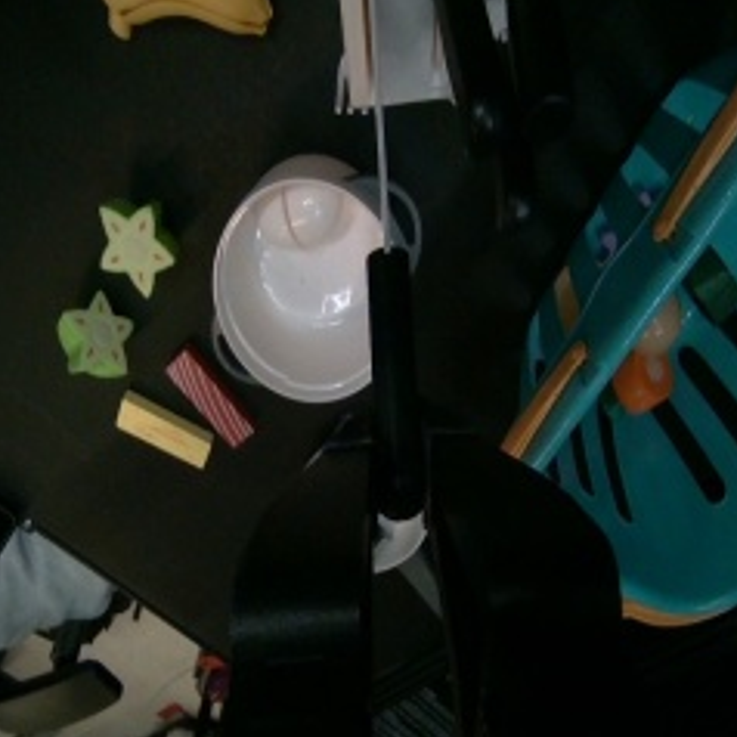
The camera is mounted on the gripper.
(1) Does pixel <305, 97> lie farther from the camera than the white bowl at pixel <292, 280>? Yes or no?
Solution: No
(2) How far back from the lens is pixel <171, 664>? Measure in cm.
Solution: Approx. 178.0 centimeters
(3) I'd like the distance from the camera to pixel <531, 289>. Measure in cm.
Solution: Approx. 34.8 centimeters
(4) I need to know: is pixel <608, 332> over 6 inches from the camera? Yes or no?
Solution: Yes
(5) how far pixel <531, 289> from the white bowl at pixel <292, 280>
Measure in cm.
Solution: Approx. 17.0 centimeters
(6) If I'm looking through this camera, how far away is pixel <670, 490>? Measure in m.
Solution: Approx. 0.341 meters
